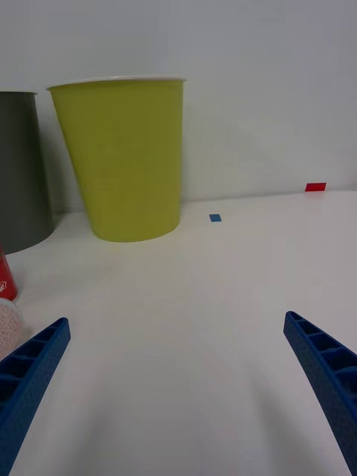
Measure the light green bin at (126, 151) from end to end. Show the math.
Physical size ~ 23.1 cm
Endpoints: (115, 77), (115, 241)
Size in pixels = 241 - 77 = 164 px
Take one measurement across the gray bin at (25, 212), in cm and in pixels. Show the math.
Physical size ~ 23.1 cm
Endpoints: (26, 92), (26, 247)
Size in pixels = 247 - 92 = 155 px
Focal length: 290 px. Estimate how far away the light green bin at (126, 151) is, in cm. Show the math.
Distance from the camera = focal length * physical size / size in pixels = 290 * 23.1 / 164 = 40.8 cm
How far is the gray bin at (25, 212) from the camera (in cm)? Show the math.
Distance from the camera = focal length * physical size / size in pixels = 290 * 23.1 / 155 = 43.2 cm
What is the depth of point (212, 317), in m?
0.292
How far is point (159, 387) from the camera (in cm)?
22.3
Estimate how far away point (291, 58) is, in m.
0.521
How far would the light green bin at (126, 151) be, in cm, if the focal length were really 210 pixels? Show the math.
Distance from the camera = focal length * physical size / size in pixels = 210 * 23.1 / 164 = 29.6 cm
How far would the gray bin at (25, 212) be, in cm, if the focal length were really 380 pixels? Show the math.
Distance from the camera = focal length * physical size / size in pixels = 380 * 23.1 / 155 = 56.6 cm
